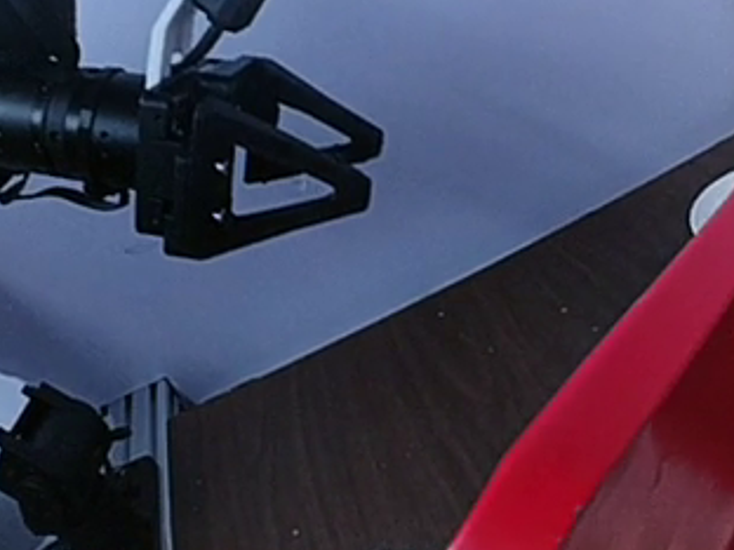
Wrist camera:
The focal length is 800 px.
- Estimate the camera's range to the point at (431, 520). No need to be exact.
- 526 mm.
- the depth at the point at (732, 243)? No need to be exact.
- 111 mm.
- Give me the range from the camera to the point at (563, 285). No need to be exact.
- 670 mm.
- How far from the camera would you say the point at (161, 497) is? No need to be exact.
- 651 mm.
- What depth does the camera see the point at (99, 360) at? No need to be exact.
- 776 mm.
- How far does the point at (690, 151) lie from the point of view of this shot? No need to be exact.
- 810 mm.
